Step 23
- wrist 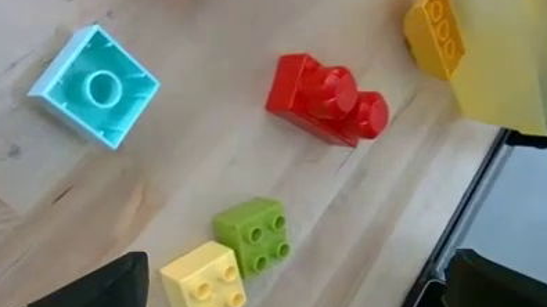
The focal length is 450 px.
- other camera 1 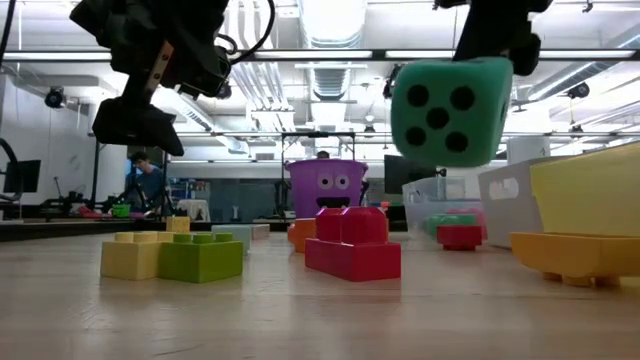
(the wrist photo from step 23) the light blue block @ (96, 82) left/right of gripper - left
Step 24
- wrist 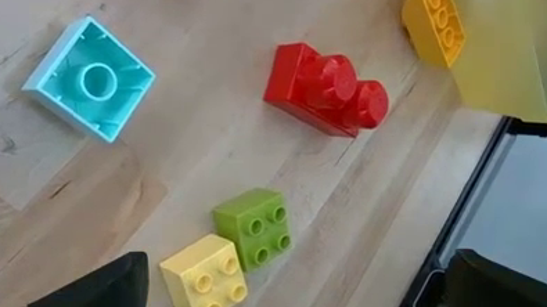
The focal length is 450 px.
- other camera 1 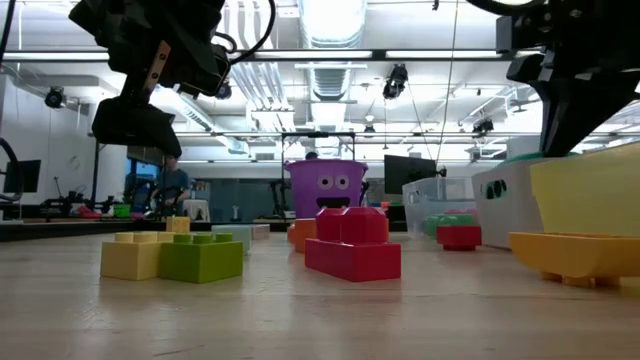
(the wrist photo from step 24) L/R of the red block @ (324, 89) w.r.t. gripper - right
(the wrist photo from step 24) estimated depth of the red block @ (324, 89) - 21.9 cm
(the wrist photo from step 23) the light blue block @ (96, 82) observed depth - 16.2 cm
